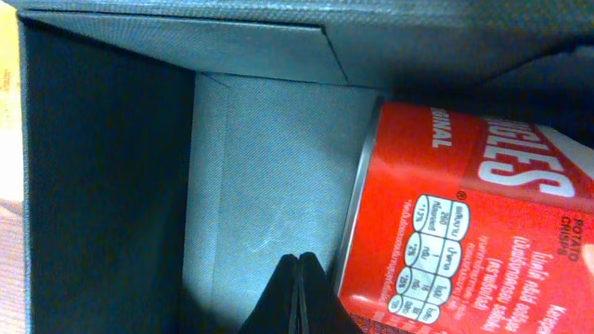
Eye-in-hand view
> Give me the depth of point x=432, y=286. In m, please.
Roughly 0.076 m
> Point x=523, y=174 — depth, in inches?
Roughly 2.9 in
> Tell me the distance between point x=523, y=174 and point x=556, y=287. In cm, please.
Roughly 2.7 cm
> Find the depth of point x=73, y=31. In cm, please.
Roughly 8.2 cm
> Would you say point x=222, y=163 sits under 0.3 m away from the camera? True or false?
True
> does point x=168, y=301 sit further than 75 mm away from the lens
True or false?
True
